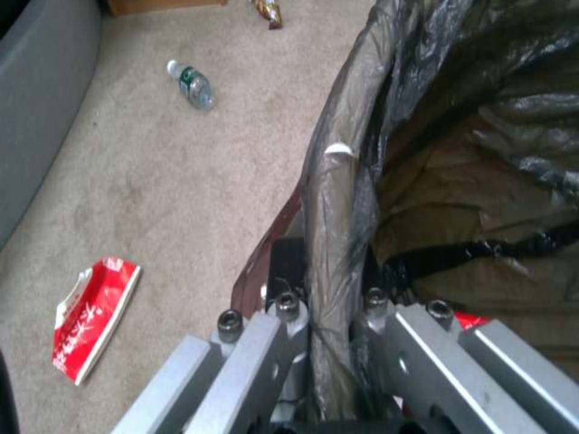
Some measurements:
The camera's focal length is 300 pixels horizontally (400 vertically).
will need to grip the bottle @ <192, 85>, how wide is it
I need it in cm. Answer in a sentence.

The bottle @ <192, 85> has a width of 6.5 cm.

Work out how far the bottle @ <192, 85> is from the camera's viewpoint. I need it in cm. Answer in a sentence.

Seen from the camera, the bottle @ <192, 85> lies at a depth of 70.7 cm.

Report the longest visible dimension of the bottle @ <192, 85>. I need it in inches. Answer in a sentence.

The span of the bottle @ <192, 85> along its longest direction is 6.0 in.

